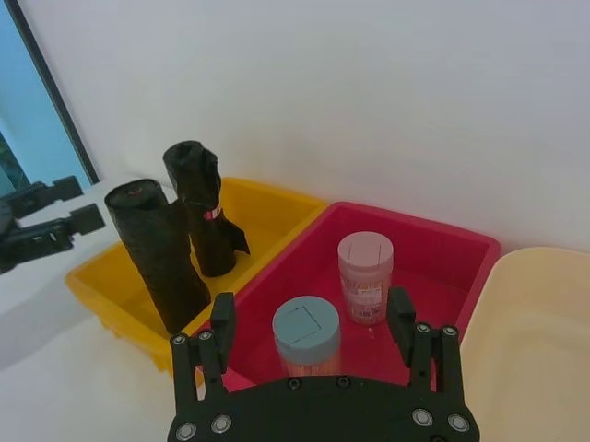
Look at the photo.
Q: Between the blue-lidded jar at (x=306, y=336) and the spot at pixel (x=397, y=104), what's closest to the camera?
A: The blue-lidded jar at (x=306, y=336).
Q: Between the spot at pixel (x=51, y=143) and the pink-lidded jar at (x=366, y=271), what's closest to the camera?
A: The pink-lidded jar at (x=366, y=271).
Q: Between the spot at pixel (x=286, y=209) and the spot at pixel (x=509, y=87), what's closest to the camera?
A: The spot at pixel (x=509, y=87).
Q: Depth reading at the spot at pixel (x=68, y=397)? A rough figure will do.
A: Around 33 cm.
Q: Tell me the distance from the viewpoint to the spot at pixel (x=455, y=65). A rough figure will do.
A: Around 29 cm.
